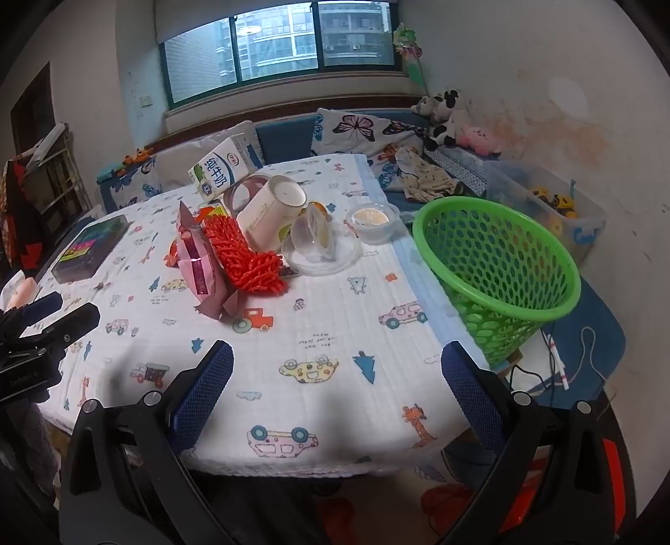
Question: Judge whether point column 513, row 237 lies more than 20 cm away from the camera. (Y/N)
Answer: Y.

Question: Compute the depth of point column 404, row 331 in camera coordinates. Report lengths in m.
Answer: That's 0.231 m.

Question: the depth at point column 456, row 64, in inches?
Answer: Estimated at 39.2 in.

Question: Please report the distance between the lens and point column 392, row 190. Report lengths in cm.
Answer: Somewhere near 113.2 cm.

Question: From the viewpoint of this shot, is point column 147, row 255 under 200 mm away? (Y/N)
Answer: N.

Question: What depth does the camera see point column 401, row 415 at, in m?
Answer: About 0.172 m.

